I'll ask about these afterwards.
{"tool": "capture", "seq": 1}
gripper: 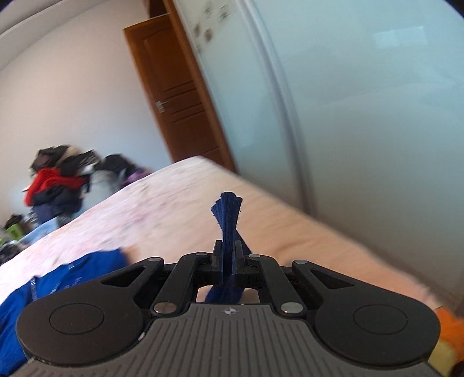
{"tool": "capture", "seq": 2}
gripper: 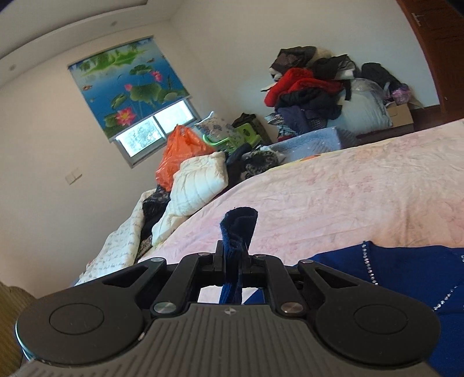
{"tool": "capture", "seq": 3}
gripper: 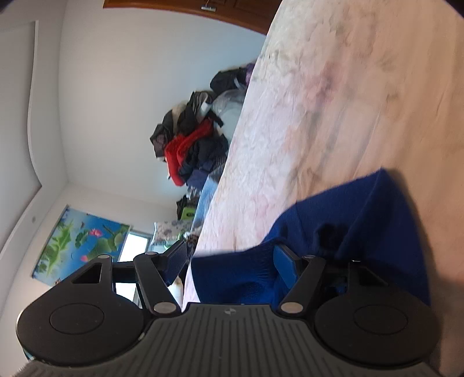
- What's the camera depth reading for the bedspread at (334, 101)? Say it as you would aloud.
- one hundred sixty-three millimetres
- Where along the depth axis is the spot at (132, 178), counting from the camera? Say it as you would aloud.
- two thousand eight hundred forty-nine millimetres
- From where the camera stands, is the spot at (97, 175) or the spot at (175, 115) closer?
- the spot at (175, 115)
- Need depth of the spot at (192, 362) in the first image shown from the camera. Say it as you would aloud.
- thirty-seven millimetres
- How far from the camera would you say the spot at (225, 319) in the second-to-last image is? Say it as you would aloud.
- fifty-two millimetres
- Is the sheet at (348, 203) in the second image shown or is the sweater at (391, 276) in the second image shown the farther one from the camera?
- the sheet
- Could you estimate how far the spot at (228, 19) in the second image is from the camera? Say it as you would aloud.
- two thousand twenty-nine millimetres
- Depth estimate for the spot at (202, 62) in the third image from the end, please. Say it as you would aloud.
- one thousand one hundred seventy-eight millimetres
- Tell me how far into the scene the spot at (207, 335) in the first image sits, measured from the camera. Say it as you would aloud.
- forty-six millimetres
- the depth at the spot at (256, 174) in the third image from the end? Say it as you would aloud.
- one thousand two hundred eight millimetres
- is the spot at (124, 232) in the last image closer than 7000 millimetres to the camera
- yes
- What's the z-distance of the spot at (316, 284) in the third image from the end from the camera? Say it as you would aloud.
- sixty-eight millimetres
